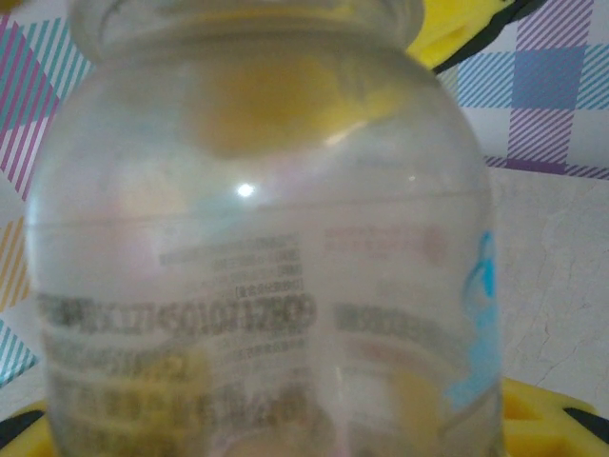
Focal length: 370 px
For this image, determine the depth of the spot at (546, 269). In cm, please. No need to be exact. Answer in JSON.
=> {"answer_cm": 40}
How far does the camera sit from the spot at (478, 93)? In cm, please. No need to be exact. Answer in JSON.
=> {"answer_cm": 63}
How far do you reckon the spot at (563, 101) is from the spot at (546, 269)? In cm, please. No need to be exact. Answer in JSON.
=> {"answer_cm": 31}
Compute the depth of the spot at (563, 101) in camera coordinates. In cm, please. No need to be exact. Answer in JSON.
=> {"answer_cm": 55}
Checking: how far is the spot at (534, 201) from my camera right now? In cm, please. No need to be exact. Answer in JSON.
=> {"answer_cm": 51}
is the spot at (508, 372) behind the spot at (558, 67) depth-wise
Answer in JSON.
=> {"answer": false}
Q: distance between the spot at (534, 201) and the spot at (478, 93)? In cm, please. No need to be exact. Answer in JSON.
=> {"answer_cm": 23}
